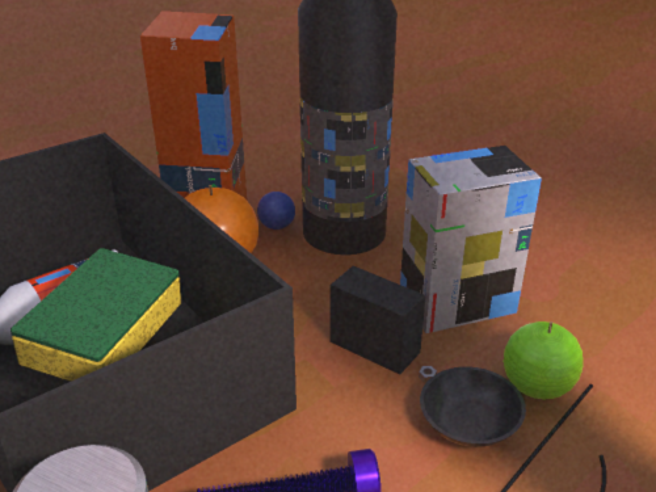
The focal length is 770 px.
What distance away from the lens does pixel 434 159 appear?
64.6 centimetres

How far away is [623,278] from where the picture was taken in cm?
74.7

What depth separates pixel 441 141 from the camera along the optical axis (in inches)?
39.24

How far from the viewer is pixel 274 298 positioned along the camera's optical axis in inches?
20.94

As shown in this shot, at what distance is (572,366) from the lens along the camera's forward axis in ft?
1.90

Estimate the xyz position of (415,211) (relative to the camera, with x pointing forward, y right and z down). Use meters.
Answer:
(0.653, 0.075, -0.029)

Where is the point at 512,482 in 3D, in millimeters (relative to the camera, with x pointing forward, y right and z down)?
(539, 133, 170)

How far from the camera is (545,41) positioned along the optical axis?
51.99 inches

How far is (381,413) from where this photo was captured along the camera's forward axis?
600 mm

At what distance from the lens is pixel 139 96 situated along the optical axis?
1.10 meters

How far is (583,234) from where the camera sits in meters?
0.81
